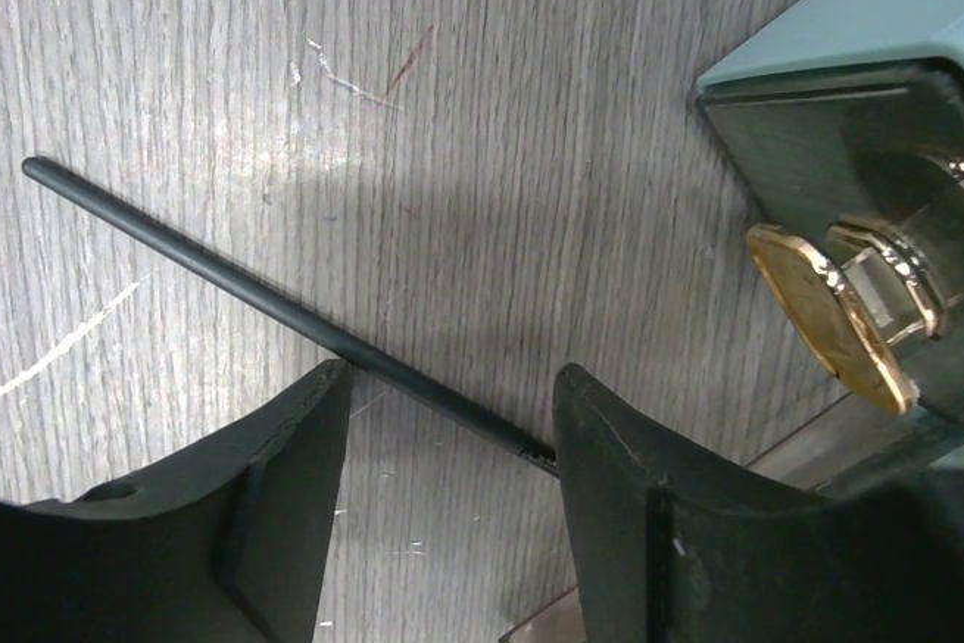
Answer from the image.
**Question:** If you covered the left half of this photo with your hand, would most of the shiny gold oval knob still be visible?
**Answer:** yes

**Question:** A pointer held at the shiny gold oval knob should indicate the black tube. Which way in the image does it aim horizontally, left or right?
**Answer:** left

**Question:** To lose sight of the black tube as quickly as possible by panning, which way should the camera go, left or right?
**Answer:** right

